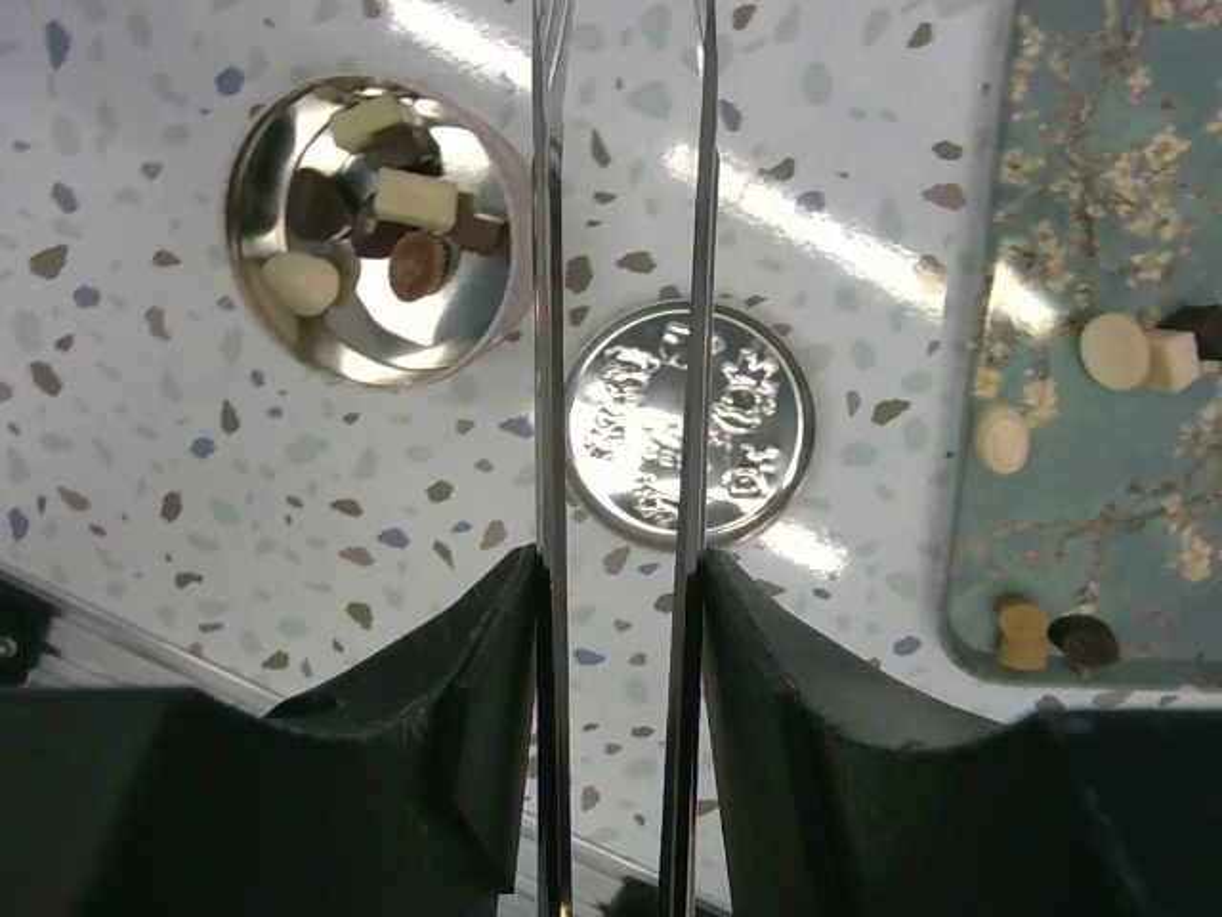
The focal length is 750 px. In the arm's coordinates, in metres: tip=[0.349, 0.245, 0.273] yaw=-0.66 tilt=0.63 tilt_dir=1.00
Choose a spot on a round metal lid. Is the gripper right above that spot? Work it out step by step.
Round metal lid: pixel (625, 381)
Going straight down, the gripper lands at: (657, 384)
Offset right in the picture ≈ -0.017 m
Offset up in the picture ≈ 0.001 m
Picture right, in the arm's axes = (cos(yaw), sin(yaw)) = (cos(-0.66), sin(-0.66)) = (0.790, -0.613)
Picture up, in the arm's axes = (-sin(yaw), cos(yaw)) = (0.613, 0.790)
Move = offset right · picture right + offset up · picture up = -0.017 · (0.790, -0.613) + 0.001 · (0.613, 0.790) = (-0.013, 0.011) m
Target = tip + move = (0.349, 0.245) + (-0.013, 0.011) = (0.336, 0.256) m
Length of the move = √((-0.013)² + 0.011²) = 0.017 m
Lined up (within 0.02 m)? 0.017 < 0.02, so yes
